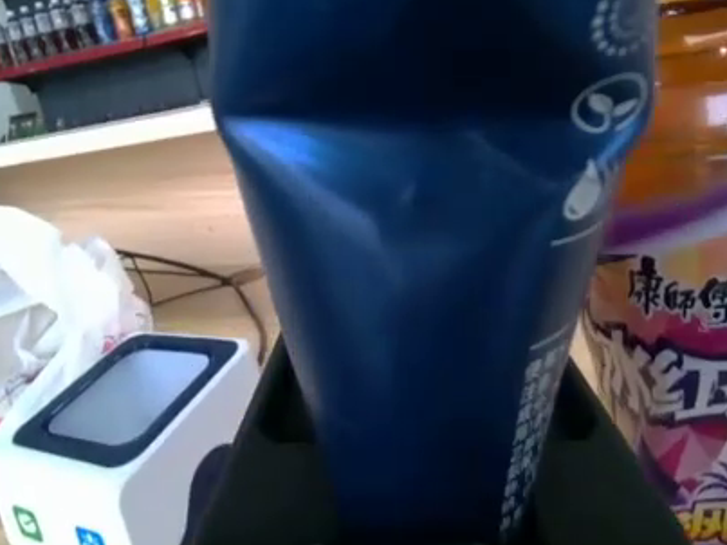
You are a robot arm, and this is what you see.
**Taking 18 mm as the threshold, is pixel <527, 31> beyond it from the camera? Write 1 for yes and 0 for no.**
1

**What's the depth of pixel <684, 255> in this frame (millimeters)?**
123 mm

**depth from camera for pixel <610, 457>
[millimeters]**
77 mm

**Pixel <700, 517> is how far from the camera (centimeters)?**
15 cm

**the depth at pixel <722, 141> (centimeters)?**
12 cm

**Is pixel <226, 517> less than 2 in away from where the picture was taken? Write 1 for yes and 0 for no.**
0

